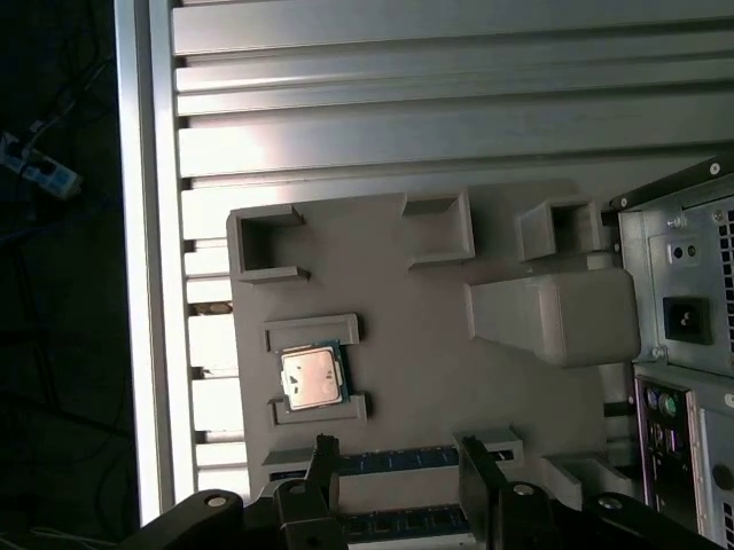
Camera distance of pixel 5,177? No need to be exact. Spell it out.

one hundred eight centimetres

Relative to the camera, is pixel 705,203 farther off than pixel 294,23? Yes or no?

no

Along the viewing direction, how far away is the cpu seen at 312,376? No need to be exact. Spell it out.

twenty-six centimetres

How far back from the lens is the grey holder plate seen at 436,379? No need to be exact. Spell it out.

twenty-eight centimetres

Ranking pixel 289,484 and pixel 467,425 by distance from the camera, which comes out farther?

pixel 467,425

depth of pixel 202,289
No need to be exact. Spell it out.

twenty-nine centimetres

